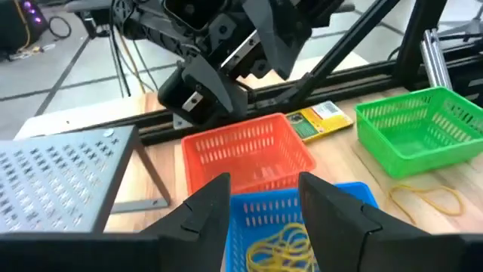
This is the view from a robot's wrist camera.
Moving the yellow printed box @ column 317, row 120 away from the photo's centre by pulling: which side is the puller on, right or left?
right
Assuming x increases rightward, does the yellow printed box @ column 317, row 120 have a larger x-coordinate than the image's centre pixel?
yes
